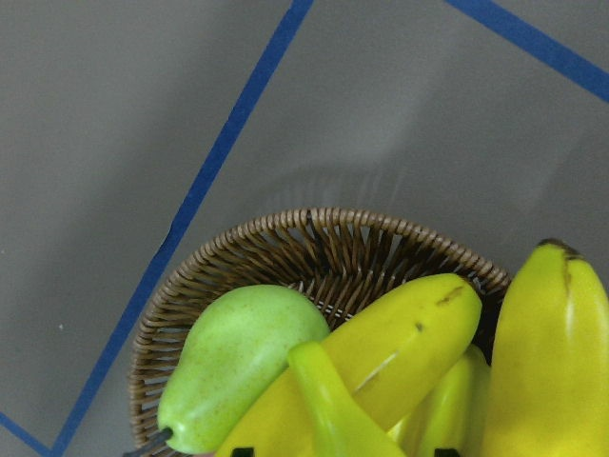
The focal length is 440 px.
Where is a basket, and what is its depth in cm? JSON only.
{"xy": [339, 256], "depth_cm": 22.3}
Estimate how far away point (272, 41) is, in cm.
22.6
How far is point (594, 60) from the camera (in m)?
0.195
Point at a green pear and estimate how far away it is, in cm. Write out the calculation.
Pixel: (240, 342)
Edge pixels: (161, 429), (296, 291)
Apparent span = √((296 − 161)² + (429 − 291)²) = 193 px
Real span ≈ 8.1 cm
Distance from the camera = focal length × real span / apparent span = 440 × 8.1 / 193 = 18.5 cm
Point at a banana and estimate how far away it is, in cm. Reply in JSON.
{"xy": [396, 347], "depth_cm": 16.3}
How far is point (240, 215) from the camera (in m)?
0.251
